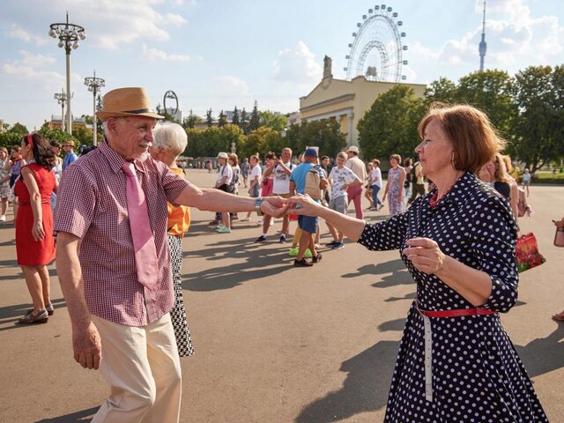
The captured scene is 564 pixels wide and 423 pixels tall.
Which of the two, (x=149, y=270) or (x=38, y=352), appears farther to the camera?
(x=38, y=352)

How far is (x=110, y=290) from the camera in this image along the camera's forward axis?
2375mm

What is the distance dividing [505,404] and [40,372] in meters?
3.78

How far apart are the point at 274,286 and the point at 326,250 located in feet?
10.4

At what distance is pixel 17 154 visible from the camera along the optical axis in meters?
12.9

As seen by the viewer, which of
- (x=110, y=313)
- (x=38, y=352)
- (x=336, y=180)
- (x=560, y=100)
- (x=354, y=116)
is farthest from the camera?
(x=354, y=116)

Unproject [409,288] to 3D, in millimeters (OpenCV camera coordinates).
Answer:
(1895, 1148, 6957)

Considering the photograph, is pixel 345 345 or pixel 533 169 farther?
pixel 533 169

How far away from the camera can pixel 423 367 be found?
2129 mm

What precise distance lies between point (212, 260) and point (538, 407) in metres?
7.24

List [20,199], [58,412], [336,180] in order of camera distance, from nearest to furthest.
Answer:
[58,412], [20,199], [336,180]

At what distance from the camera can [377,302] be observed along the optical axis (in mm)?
6211

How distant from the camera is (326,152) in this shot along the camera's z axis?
214 feet

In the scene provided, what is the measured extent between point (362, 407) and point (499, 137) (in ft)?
7.28

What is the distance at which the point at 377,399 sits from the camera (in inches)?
144

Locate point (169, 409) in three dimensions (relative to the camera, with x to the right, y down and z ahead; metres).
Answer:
(-0.64, 1.13, 2.68)

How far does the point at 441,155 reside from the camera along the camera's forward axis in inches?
88.4

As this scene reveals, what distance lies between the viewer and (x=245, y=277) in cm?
757

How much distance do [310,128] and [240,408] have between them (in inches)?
2486

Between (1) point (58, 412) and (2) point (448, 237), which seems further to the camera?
(1) point (58, 412)

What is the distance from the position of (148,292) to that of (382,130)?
2305 inches

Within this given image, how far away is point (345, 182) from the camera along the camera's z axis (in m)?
10.4

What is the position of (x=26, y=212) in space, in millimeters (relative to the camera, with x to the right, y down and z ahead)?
(-2914, 15, 5340)
